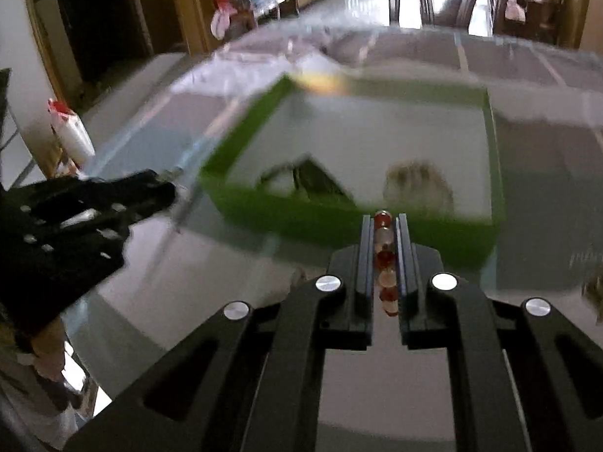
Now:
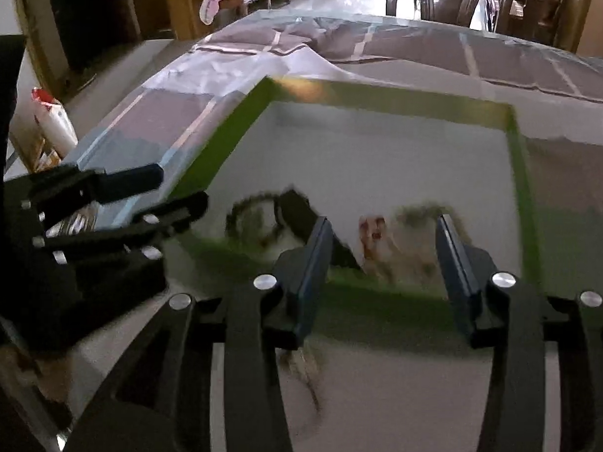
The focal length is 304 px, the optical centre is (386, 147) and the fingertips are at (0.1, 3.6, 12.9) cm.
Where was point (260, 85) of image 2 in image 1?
[278, 84]
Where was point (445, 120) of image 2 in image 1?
[435, 103]
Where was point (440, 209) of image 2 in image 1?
[428, 166]
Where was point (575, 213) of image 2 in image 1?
[550, 177]
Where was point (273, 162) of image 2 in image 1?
[292, 141]
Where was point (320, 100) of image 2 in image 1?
[330, 93]
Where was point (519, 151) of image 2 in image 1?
[491, 120]
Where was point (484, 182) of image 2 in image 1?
[465, 149]
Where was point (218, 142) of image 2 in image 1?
[243, 130]
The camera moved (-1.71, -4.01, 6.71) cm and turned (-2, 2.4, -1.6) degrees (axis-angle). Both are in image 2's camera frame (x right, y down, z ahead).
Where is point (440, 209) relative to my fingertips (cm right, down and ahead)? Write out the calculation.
In image 1: (428, 166)
Lens distortion: small
Corrected for the turn = (428, 166) rotated by (2, -2.4, 1.6) degrees = (415, 156)
Disparity in y = 156 - 209 = -53 px
Pixels from centre = 156 - 147 = 9 px
Depth = (focal length · move down - pixels from centre · move ahead) / disparity = (304 · (-4.01) - 9 · 6.71) / (-53) = (-1219.04 - 60.39) / (-53) = -1279.43 / (-53) = 24.1 cm
Right of the camera ≈ 4.4 cm
Down from the camera ≈ 5.1 cm
From the fingertips = (right, down, depth) - fingertips = (4.4, 5.1, 24.1) - (0.1, 3.6, 12.9) = (4.3, 1.5, 11.2) cm
Between the fingers? no
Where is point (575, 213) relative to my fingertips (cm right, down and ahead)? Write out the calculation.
In image 1: (550, 177)
Lens distortion: too large to triangulate
Estimated depth ≈ 28.0 cm
Right of the camera ≈ 20.8 cm
Down from the camera ≈ 7.2 cm
From the fingertips = (right, down, depth) - fingertips = (20.8, 7.2, 28.0) - (0.1, 3.6, 12.9) = (20.7, 3.6, 15.1) cm
Between the fingers? no
